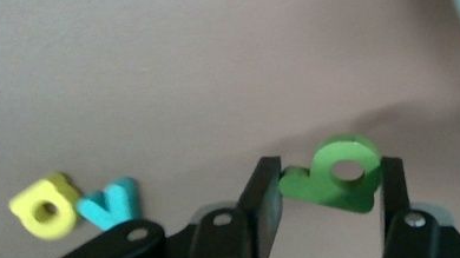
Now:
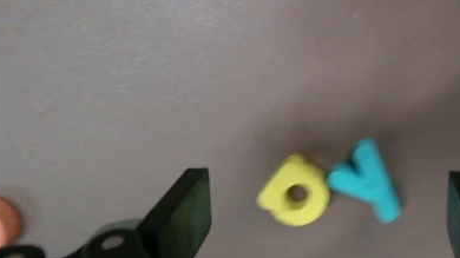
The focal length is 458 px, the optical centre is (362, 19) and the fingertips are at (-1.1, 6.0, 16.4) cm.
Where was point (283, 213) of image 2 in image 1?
[30, 223]
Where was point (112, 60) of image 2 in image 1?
out of view
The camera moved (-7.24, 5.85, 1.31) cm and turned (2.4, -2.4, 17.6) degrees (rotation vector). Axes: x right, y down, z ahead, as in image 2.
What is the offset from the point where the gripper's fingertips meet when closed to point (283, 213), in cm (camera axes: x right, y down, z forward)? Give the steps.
Same point in image 1: (30, 223)
Lens distortion: small
With the camera's turn undone = (30, 223) rotated by (-2.4, 2.4, -17.6) degrees = (130, 329)
Parallax in x = 130 − 283 = -153 px
Pixels from centre = 130 − 362 = -232 px
Depth = (focal length × move right − pixels from centre × move ahead) / parallax = (458 × (-7.24) − (-232) × 1.31) / (-153) = (-3315.92 − (-303.92)) / (-153) = -3012 / (-153) = 19.7 cm
Right of the camera = (x − centre x) × depth / focal length = (283 − 362) × 19.7 / 458 = -3.4 cm
Down from the camera = (y − centre y) × depth / focal length = (213 − 19) × 19.7 / 458 = 8.3 cm
From the fingertips = (right, down, depth) − fingertips = (-3.4, 8.3, 19.7) − (-1.1, 6.0, 16.4) = (-2.3, 2.3, 3.3) cm
Between the fingers? no
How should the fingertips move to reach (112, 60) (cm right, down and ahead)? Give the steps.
Same point in image 1: out of view, so can't triangulate
Estimated depth ≈ 19.2 cm
Right of the camera = (x − centre x) × depth / focal length = (112 − 362) × 19.2 / 458 = -10.5 cm
Down from the camera = (y − centre y) × depth / focal length = (60 − 19) × 19.2 / 458 = 1.7 cm
From the fingertips = (right, down, depth) − fingertips = (-10.5, 1.7, 19.2) − (-1.1, 6.0, 16.4) = (-9.4, -4.3, 2.8) cm
Between the fingers? no
